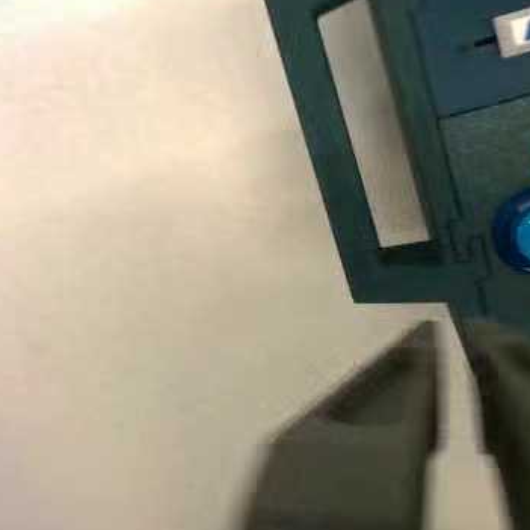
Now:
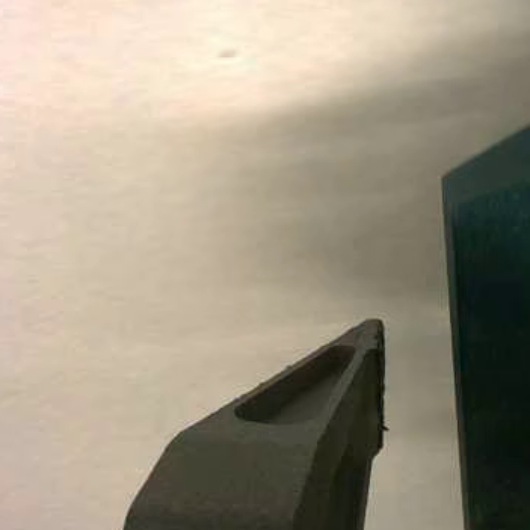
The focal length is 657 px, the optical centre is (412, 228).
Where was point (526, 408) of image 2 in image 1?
moved
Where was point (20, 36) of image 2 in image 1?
out of view
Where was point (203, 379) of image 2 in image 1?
[38, 301]
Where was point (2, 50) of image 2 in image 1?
out of view
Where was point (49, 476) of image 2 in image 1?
out of view
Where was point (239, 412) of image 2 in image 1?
on the gripper
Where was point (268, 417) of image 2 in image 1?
on the gripper
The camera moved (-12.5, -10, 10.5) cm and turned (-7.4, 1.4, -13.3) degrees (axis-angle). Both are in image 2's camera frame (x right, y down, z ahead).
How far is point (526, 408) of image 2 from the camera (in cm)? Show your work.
In image 1: it moved, so can't triangulate
Estimated depth ≈ 11.2 cm
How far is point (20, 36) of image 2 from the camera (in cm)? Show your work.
In image 1: out of view, so can't triangulate
Estimated depth ≈ 17.7 cm
